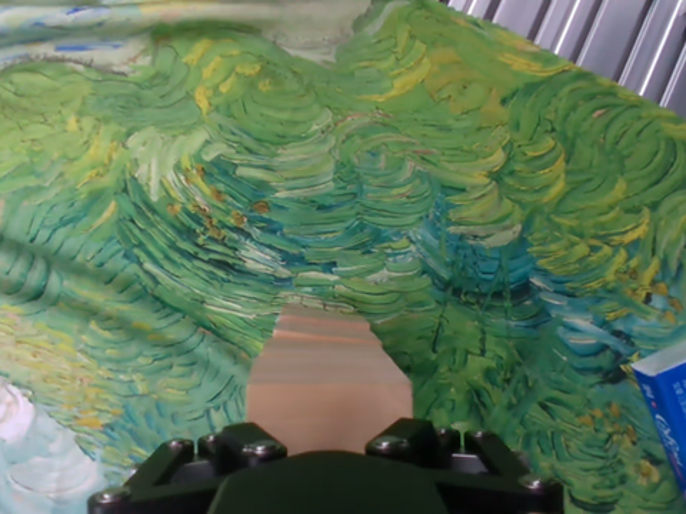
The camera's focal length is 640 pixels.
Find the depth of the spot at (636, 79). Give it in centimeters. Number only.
54.4

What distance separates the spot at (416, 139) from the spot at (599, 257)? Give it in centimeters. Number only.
18.0

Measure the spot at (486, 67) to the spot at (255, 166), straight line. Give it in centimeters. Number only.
20.8

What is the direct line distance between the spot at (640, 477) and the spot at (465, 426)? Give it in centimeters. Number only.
15.1

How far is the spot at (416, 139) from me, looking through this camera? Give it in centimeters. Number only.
53.2

